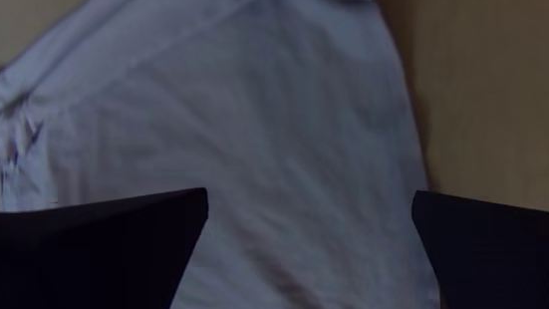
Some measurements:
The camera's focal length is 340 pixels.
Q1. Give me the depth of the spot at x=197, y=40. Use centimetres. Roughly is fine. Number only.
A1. 27

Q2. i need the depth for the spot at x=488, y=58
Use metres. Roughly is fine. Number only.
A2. 0.20

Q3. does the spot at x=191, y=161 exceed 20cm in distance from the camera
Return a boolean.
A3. True

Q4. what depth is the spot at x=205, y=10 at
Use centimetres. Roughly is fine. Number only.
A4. 25

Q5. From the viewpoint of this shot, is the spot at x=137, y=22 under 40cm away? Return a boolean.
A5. True

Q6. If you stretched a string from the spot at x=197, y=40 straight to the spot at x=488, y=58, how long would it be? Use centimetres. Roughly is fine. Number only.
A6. 23

